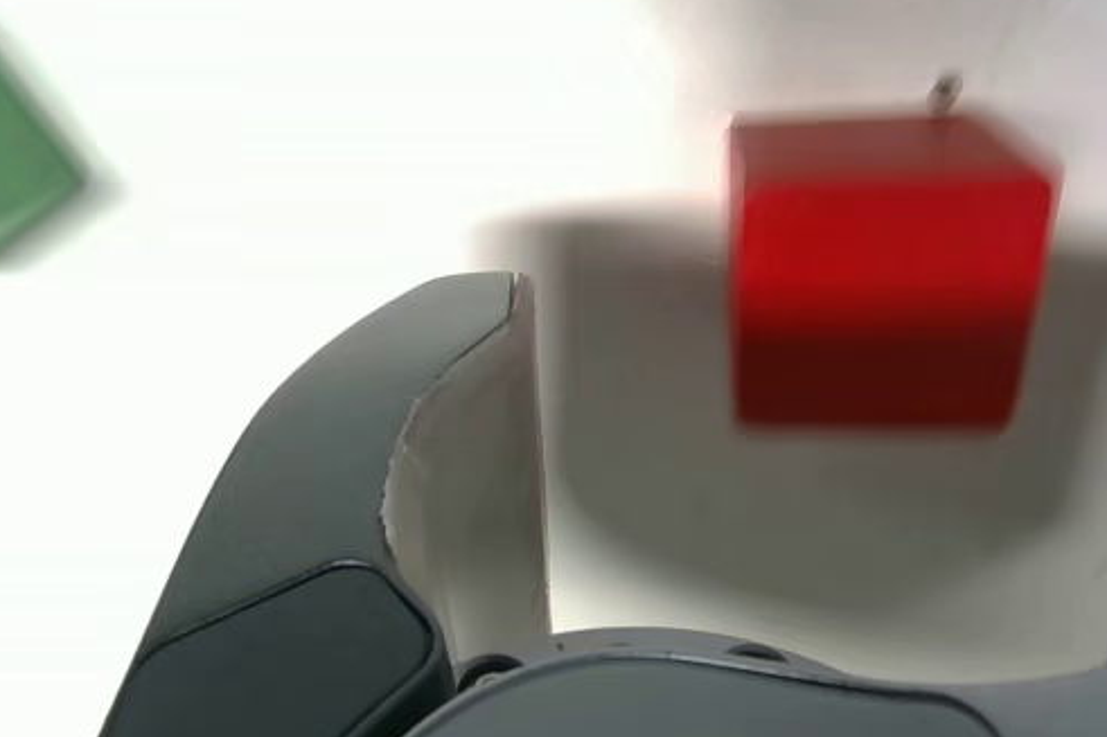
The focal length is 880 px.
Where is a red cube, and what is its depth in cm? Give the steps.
Location: (887, 237)
Edge pixels: (731, 272), (1042, 272)
Apparent size = 1042 - 731 = 311 px
Actual size ~ 4.1 cm
Depth = focal length * actual size / apparent size = 880 * 4.1 / 311 = 11.6 cm
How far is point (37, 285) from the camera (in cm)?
19.3
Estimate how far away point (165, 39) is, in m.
0.163
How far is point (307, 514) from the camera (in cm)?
7.9
